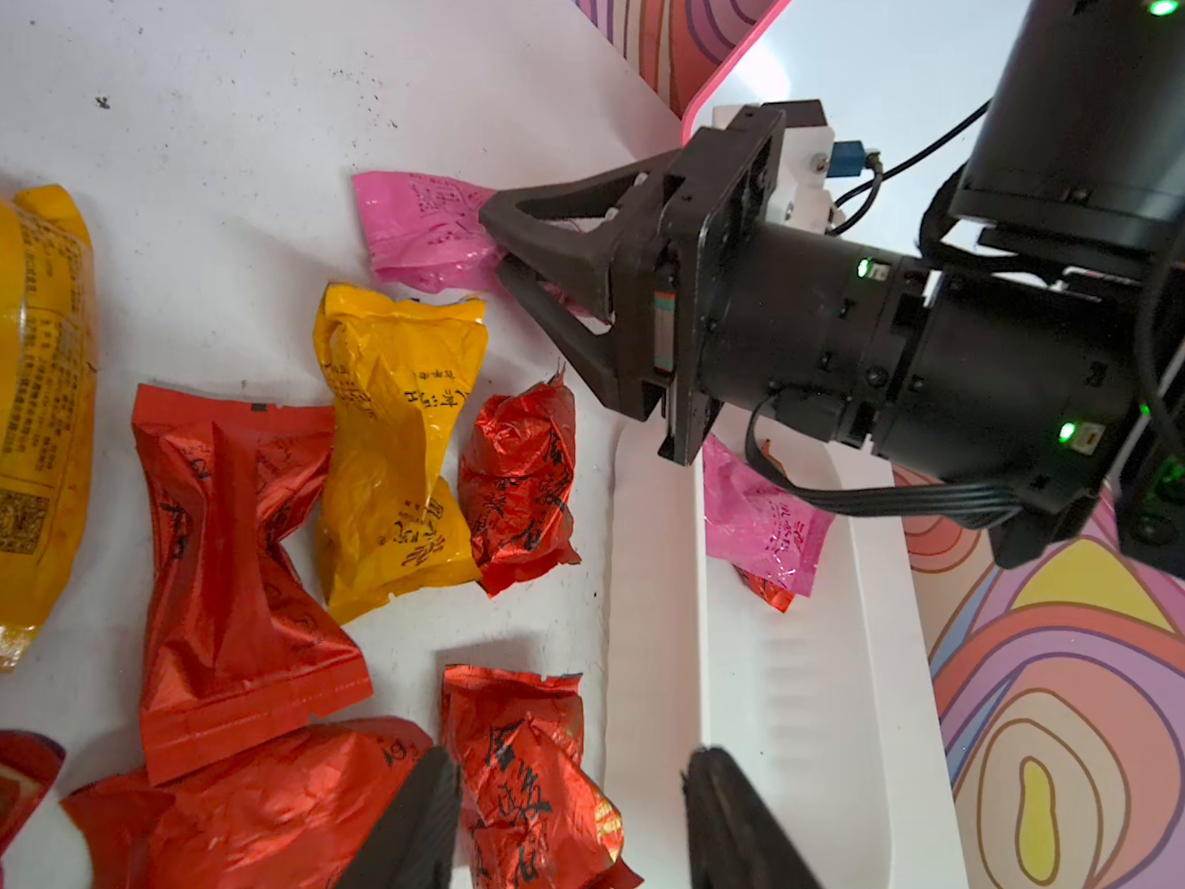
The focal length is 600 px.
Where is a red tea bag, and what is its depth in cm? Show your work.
Position in the image: (541, 818)
Edge pixels: (471, 833), (601, 793)
Size in pixels = sqrt((601 - 471)^2 + (833 - 793)^2) = 136 px
Physical size: about 4.6 cm
Depth = focal length * physical size / size in pixels = 600 * 4.6 / 136 = 20.3 cm
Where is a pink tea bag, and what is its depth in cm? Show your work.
Position in the image: (767, 531)
Edge pixels: (728, 561), (778, 487)
Size in pixels = sqrt((778 - 728)^2 + (561 - 487)^2) = 89 px
Physical size: about 5.0 cm
Depth = focal length * physical size / size in pixels = 600 * 5.0 / 89 = 33.7 cm
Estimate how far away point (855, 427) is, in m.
0.184
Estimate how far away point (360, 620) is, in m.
0.208
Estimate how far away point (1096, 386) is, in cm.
15.3
